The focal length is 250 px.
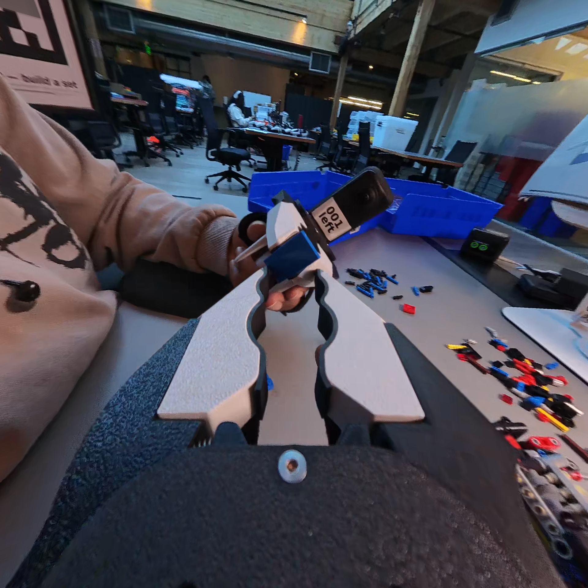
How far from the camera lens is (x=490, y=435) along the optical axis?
5.8cm

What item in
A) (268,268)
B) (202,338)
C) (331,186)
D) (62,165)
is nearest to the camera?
(202,338)

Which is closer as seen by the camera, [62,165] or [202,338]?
[202,338]

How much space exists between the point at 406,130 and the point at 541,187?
442.7 centimetres

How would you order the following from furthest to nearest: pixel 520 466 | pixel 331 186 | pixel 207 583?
pixel 331 186, pixel 520 466, pixel 207 583

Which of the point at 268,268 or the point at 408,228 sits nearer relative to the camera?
the point at 268,268

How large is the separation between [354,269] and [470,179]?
19.836 ft

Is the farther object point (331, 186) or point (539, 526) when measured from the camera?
point (331, 186)

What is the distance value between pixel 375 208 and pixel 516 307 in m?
0.35

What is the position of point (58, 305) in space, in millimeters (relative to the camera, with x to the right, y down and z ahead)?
(-188, 9, 197)

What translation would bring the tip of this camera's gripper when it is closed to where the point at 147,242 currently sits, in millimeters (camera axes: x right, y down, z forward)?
(-185, -51, 160)

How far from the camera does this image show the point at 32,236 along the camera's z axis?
21.0 centimetres

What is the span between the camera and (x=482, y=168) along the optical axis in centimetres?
469.4

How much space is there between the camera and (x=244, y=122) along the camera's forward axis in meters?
4.20

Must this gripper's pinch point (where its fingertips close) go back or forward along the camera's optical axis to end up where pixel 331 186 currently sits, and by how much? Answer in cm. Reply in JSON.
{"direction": "forward", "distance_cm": 53.6}

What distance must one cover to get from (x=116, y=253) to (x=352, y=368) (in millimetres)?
363

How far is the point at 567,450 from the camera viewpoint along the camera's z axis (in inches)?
8.44

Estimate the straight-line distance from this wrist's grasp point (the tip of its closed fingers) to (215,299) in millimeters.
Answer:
169

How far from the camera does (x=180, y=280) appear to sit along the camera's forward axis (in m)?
0.31

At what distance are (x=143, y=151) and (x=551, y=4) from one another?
5983 millimetres

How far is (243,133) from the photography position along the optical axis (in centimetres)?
344.2

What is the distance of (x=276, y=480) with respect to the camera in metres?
0.05

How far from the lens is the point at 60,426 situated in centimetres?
17.8

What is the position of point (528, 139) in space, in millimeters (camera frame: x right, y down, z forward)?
(3665, -2417, 3852)

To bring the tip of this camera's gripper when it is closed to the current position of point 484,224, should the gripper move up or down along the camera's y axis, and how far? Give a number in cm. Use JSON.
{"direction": "up", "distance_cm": 17.1}

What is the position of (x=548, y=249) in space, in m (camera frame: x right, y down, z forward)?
(3.280, -0.571, 3.182)

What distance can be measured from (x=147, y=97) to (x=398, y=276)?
517.9 centimetres
